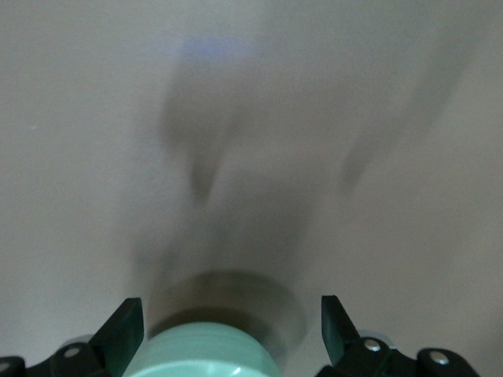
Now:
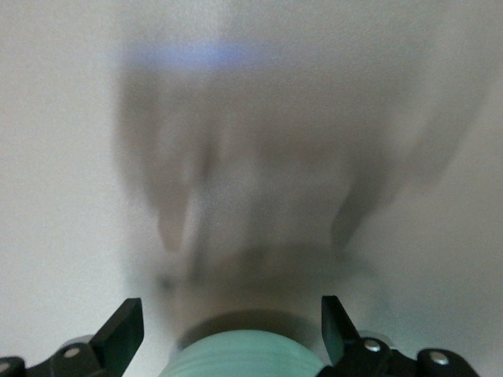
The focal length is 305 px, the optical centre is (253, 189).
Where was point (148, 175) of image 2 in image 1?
[158, 187]
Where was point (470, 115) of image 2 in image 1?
[392, 178]
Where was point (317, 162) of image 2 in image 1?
[286, 195]
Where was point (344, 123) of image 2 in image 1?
[308, 171]
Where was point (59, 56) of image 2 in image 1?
[114, 93]
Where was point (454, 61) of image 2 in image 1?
[383, 142]
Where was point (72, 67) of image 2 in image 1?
[122, 102]
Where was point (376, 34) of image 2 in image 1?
[336, 117]
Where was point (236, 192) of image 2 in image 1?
[224, 209]
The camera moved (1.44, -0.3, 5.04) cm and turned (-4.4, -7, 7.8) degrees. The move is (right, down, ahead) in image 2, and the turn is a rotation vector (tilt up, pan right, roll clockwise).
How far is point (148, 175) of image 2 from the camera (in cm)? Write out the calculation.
In image 1: (158, 187)
Lens distortion: small
With the camera's turn undone = (158, 187) rotated by (4.4, 7, -7.8) degrees = (196, 174)
Shift in x = 196 − 148 = 48 px
Pixels from centre = 196 − 253 = -57 px
Depth = (focal length × move right − pixels from centre × move ahead) / shift = (305 × 1.44 − (-57) × 5.04) / 48 = (439.2 − (-287.28)) / 48 = 726.48 / 48 = 15.1 cm
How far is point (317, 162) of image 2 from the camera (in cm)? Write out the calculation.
In image 1: (286, 195)
Lens distortion: small
With the camera's turn undone = (286, 195) rotated by (4.4, 7, -7.8) degrees = (323, 164)
Shift in x = 323 − 317 = 6 px, too small to triangulate
Estimated depth ≈ 14.6 cm
